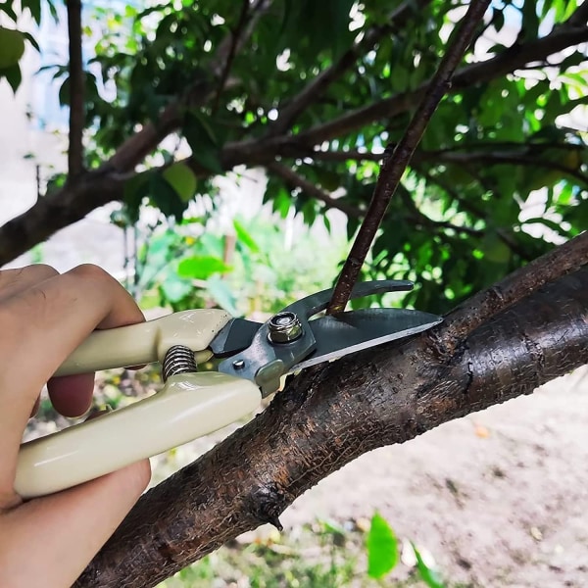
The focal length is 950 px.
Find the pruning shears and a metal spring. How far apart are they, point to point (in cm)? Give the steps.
Pruning shears: at (203, 389), depth ≈ 35.0 cm
Metal spring: at (178, 362), depth ≈ 37.3 cm
Difference in the image plane ≈ 1.4 cm
Depth difference = 37.3 − 35.0 = 2.3 cm
Total distance = √(difference in the image plane² + depth difference²) = √(1.4² + 2.3²) = 2.7 cm
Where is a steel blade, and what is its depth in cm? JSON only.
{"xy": [363, 332], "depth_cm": 36.8}
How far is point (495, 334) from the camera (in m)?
0.359
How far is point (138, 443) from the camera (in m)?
0.338
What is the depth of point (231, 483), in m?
0.365
